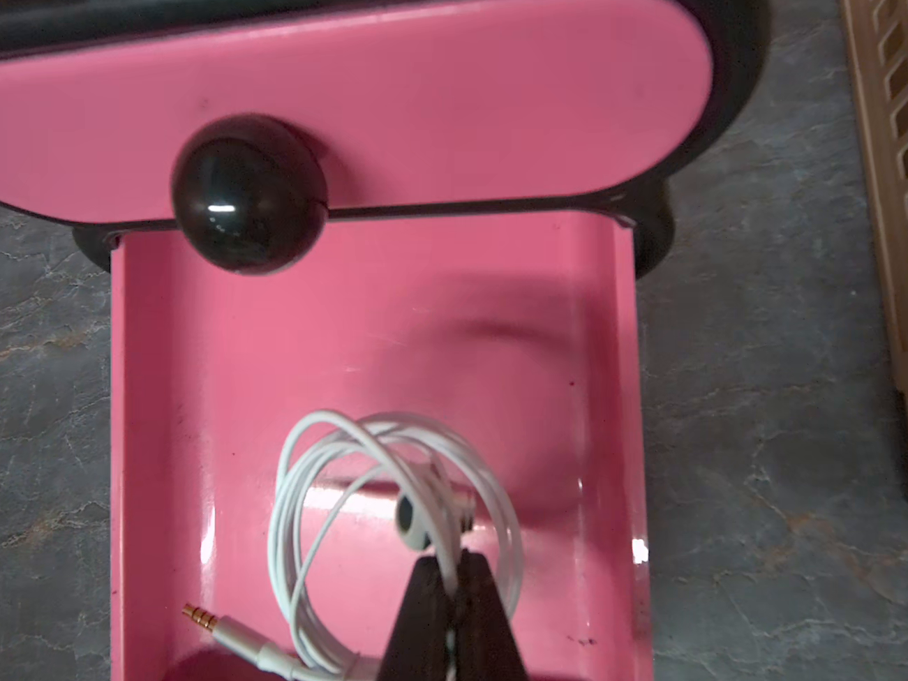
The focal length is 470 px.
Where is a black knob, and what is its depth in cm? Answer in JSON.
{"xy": [247, 192], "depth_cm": 8.9}
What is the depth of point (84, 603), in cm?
23.0
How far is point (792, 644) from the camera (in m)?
0.179
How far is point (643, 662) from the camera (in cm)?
12.8
